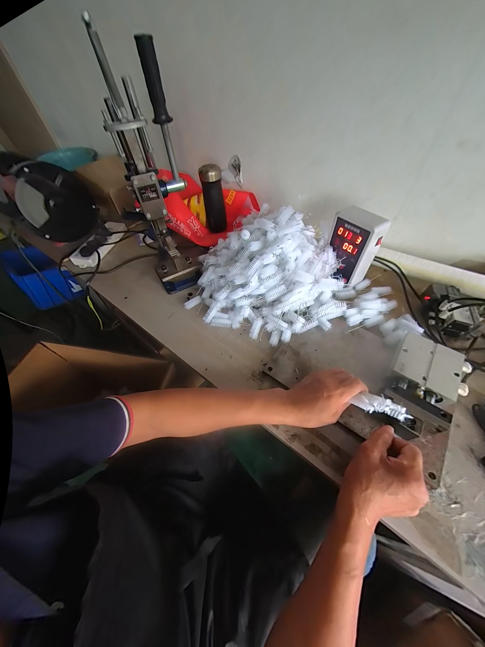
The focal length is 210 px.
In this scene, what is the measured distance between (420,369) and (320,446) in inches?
9.08

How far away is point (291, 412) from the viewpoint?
0.350 metres

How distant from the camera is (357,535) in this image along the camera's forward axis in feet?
0.848

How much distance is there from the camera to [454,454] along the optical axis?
34.8 cm

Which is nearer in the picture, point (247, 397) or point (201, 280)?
point (247, 397)

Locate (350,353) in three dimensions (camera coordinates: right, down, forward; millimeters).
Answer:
(234, 64, 460)

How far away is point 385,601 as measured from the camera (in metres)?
0.645

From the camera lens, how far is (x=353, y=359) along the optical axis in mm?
450

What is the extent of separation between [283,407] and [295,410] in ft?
0.063

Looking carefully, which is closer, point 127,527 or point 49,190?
point 127,527

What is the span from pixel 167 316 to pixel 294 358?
1.139 feet

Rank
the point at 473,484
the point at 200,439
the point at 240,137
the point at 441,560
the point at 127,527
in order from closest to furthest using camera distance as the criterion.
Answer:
1. the point at 127,527
2. the point at 441,560
3. the point at 473,484
4. the point at 200,439
5. the point at 240,137

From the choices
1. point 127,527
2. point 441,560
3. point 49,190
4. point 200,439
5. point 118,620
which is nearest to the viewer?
point 118,620

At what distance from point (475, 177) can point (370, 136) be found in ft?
0.807

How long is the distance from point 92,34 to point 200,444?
792 millimetres

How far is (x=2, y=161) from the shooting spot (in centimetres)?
73.0

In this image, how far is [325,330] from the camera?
19.55 inches

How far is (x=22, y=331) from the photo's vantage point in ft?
4.200

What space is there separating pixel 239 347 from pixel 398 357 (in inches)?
12.53

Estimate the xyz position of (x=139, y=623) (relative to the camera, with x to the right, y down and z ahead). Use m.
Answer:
(-0.105, 0.308, 0.219)

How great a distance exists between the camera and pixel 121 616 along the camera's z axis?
0.201 metres

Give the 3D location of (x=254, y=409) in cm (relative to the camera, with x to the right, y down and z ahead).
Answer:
(2.1, 14.6, 36.0)

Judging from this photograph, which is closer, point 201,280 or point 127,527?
point 127,527
